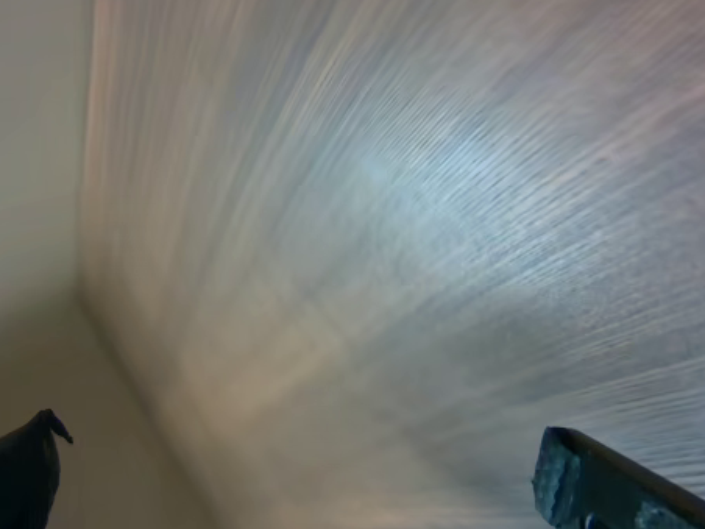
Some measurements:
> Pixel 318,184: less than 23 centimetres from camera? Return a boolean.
false
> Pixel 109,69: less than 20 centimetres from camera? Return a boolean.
false
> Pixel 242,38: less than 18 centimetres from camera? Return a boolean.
false
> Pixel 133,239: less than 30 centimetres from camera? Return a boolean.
false
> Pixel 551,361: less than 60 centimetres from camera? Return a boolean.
true
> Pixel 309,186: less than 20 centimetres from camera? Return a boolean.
false
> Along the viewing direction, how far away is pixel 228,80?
35.5 centimetres
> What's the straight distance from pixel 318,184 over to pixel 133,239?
36.6 centimetres
